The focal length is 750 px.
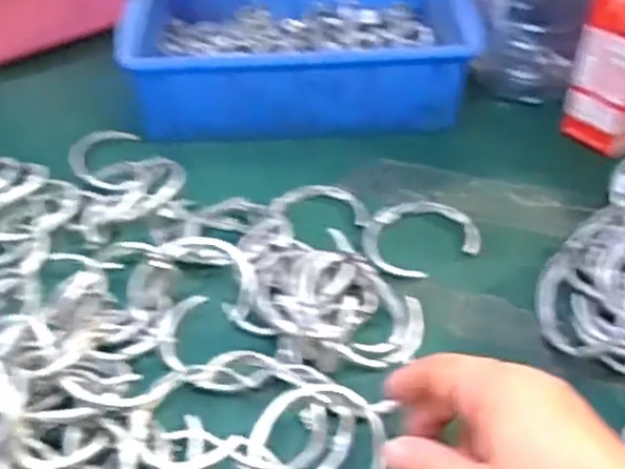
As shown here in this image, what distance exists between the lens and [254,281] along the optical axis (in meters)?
0.416

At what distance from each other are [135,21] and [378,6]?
218 mm

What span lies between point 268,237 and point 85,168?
0.507 feet

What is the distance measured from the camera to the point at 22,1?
0.584m

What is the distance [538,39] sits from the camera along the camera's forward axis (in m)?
0.555

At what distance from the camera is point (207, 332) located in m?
0.408

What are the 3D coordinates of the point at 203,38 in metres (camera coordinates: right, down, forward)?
(-0.091, -0.163, 0.618)

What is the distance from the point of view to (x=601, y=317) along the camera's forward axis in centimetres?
40.1

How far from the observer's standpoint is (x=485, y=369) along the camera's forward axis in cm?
30.1

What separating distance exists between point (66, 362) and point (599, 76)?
1.203ft

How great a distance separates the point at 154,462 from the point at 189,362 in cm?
6.7

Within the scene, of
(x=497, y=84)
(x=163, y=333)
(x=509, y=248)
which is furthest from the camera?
(x=497, y=84)

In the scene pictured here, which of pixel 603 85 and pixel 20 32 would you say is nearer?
pixel 603 85

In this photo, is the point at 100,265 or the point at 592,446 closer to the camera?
the point at 592,446

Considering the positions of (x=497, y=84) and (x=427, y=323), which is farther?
(x=497, y=84)

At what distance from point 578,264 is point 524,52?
196 mm

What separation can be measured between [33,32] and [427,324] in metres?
0.405

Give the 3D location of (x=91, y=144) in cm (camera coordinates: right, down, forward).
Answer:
(-15.8, -6.4, 52.5)

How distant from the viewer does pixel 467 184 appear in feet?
1.614

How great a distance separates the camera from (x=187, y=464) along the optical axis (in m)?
0.333

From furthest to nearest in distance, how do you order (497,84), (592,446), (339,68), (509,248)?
(497,84), (339,68), (509,248), (592,446)

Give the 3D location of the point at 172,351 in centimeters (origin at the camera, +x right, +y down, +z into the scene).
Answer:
(-7.4, 6.2, 39.5)

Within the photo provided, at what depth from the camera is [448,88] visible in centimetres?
52.4
